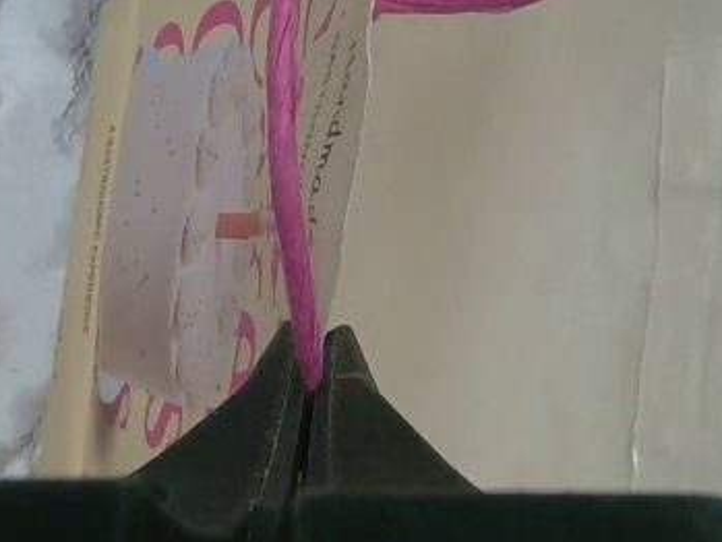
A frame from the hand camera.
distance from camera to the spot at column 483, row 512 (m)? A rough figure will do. 0.03 m.
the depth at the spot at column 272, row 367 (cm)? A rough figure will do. Its depth is about 12 cm.
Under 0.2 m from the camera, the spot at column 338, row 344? yes
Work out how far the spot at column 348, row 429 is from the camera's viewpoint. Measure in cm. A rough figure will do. Close to 9 cm.
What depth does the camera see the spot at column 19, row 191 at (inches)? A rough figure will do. Somewhere near 16 in.
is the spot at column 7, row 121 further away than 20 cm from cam yes
